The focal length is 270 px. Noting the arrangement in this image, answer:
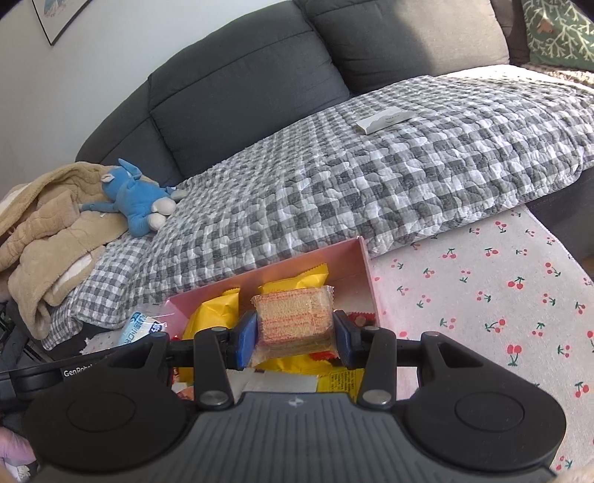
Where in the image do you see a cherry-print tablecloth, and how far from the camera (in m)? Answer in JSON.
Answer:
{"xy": [482, 308], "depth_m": 0.181}

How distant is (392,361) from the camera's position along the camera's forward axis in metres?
0.074

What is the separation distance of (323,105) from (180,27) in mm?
682

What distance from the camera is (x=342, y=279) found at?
0.277m

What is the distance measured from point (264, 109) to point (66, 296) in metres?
0.757

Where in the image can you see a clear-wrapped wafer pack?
(293,316)

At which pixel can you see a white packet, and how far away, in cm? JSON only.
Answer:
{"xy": [386, 119], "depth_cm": 33.1}

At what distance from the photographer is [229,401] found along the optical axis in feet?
0.179

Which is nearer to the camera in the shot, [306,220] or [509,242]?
[509,242]

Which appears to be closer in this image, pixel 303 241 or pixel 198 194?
pixel 303 241

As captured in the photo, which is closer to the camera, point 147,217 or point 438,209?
point 438,209

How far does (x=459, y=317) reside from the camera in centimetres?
18.8

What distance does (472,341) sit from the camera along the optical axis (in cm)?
16.8

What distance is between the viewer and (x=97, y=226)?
67.8 centimetres

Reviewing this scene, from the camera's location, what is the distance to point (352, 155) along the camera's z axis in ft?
1.030

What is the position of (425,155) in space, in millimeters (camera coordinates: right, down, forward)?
(144, -106, 266)

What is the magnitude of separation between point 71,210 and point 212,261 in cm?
69.8

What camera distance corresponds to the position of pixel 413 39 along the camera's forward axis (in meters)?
0.516

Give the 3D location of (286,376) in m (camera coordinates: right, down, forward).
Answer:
(-0.005, 0.078, 0.161)

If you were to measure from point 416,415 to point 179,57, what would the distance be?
1036mm
